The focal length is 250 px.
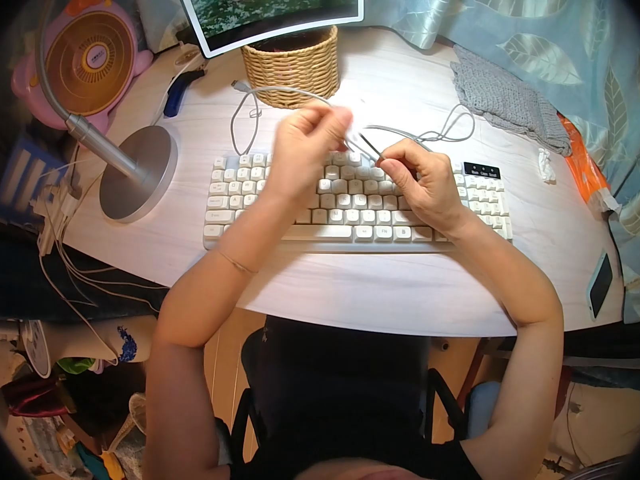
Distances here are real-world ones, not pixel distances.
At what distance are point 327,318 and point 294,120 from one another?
0.703ft

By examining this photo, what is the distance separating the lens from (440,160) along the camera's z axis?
0.660ft

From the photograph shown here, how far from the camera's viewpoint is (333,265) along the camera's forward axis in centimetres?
28.6

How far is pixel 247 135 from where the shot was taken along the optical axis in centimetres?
33.1

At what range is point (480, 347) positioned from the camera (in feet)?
3.27

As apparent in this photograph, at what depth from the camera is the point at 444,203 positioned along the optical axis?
21.7 cm

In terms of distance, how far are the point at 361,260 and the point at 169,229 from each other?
27.1 centimetres

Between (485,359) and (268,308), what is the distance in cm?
122.6

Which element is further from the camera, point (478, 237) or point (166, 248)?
point (166, 248)

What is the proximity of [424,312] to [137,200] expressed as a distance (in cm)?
44.4

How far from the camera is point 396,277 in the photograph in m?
0.28

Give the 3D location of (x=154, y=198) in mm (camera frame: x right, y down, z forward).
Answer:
(-249, -62, 304)

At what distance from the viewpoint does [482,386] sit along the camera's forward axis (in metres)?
0.33

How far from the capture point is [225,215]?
27.9 cm

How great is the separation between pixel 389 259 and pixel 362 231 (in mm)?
50

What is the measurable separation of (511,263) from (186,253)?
1.367 feet

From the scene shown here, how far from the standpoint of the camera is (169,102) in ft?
1.11

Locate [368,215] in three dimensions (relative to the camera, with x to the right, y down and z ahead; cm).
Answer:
(5.5, -2.8, 27.8)

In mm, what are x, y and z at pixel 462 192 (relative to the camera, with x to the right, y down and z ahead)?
(189, -63, 282)

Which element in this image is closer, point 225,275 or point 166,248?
point 225,275
